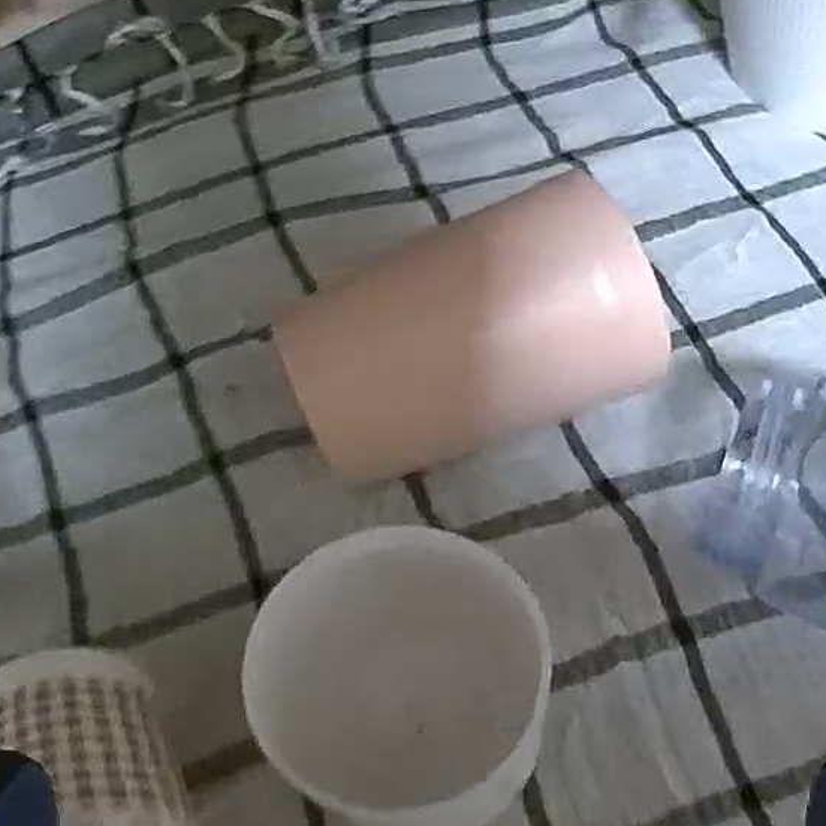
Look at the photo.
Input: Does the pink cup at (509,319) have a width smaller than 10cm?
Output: yes
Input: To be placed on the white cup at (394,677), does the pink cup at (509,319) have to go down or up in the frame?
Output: down
